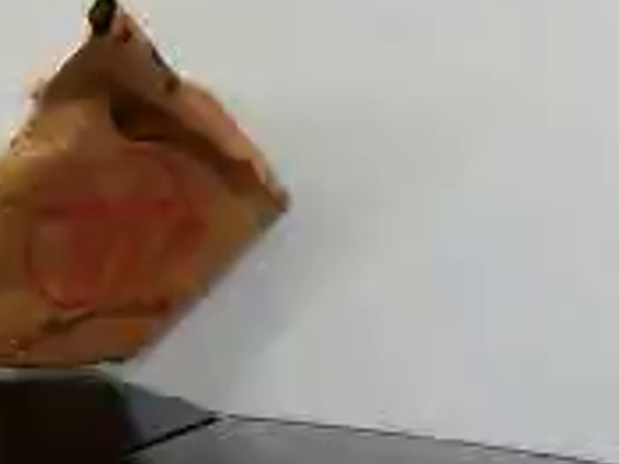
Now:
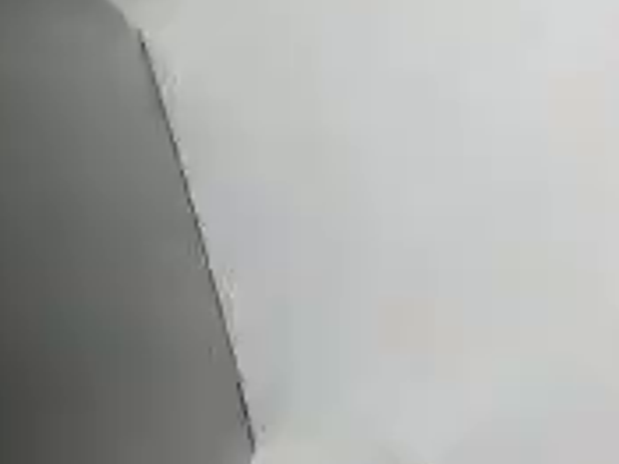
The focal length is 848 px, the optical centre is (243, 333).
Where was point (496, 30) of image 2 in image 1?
[560, 315]
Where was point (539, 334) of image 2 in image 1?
out of view
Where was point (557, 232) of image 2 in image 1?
out of view
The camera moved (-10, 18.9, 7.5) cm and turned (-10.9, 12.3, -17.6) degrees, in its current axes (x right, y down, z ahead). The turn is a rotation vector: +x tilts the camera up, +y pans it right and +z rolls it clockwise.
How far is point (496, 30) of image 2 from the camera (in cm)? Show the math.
Match in image 1: (560, 315)
Lens distortion: small
Corrected for the turn = (560, 315) rotated by (10.9, -12.3, 17.6) degrees = (385, 225)
Parallax in y = 225 − 30 = 195 px
Pixels from centre = 225 − 333 = -108 px
Depth = (focal length × move down − pixels from centre × move ahead) / parallax = (848 × 18.9 − (-108) × 7.5) / 195 = (16027.2 − (-810)) / 195 = 16837.2 / 195 = 86.3 cm
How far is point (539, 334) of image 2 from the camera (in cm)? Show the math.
Match in image 1: out of view, so can't triangulate
Depth by eye ≈ 89.5 cm
